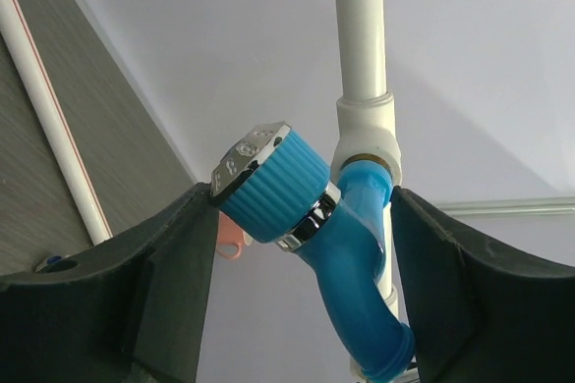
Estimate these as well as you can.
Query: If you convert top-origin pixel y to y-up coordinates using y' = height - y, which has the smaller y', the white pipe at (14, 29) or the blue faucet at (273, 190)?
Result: the blue faucet
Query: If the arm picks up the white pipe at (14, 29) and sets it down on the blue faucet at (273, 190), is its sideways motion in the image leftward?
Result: no
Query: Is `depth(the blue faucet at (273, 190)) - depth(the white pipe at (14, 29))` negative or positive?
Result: negative
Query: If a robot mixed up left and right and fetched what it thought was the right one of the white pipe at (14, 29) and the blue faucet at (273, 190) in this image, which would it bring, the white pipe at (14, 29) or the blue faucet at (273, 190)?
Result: the white pipe
